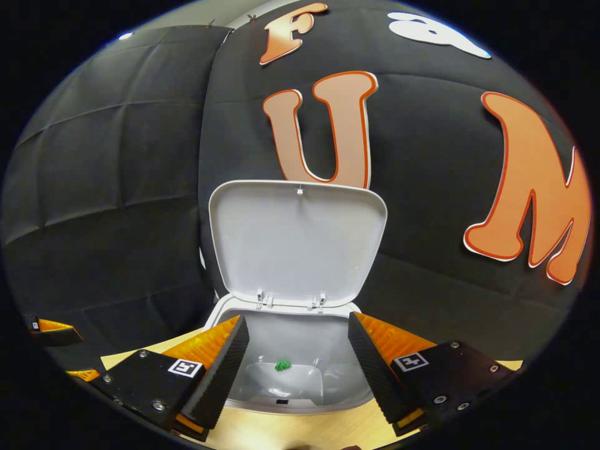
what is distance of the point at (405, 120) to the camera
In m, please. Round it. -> 0.25 meters
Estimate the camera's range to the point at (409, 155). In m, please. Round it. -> 0.27 meters
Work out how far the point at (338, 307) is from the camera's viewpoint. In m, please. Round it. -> 0.28 meters
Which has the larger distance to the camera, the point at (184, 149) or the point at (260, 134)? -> the point at (184, 149)
